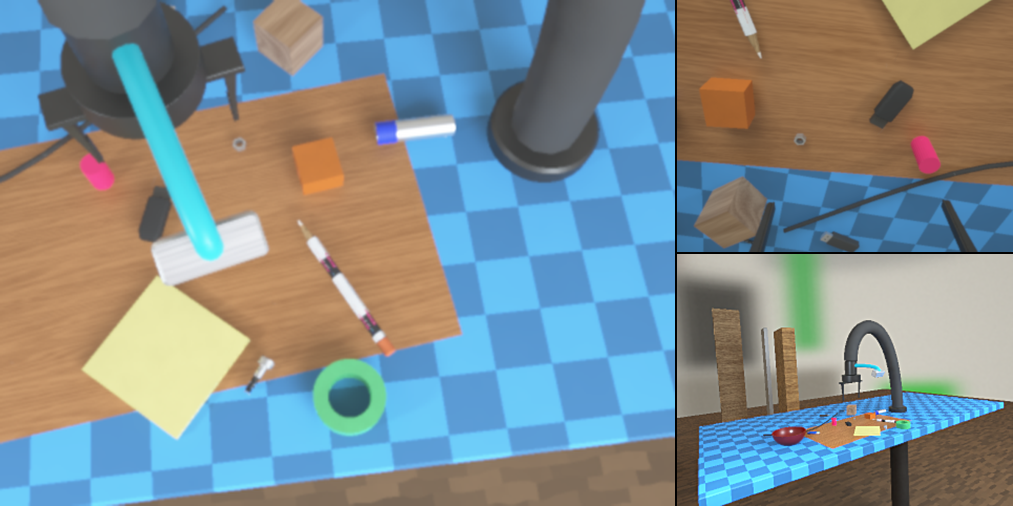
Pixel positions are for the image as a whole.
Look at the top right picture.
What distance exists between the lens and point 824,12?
17.7 centimetres

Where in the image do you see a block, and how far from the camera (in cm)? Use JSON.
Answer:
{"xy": [728, 102], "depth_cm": 19.8}

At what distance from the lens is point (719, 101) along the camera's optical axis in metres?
0.197

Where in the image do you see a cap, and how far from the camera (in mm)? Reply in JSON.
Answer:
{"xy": [925, 154], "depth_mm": 227}

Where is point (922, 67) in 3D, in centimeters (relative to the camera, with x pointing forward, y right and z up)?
(20.5, 6.4, 4.9)

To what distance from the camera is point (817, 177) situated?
0.911 ft

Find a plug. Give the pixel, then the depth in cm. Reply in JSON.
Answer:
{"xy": [892, 103], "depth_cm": 21.2}

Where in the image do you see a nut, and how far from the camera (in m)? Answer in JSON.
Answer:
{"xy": [799, 141], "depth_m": 0.246}

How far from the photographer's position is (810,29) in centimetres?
18.4

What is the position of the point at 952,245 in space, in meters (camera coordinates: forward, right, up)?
(0.353, 0.138, -0.149)

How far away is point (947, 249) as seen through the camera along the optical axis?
14.10 inches

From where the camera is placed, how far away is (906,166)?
270 millimetres

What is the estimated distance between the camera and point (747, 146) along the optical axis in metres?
0.251

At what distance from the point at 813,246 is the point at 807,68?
0.806 feet

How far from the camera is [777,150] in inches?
10.03
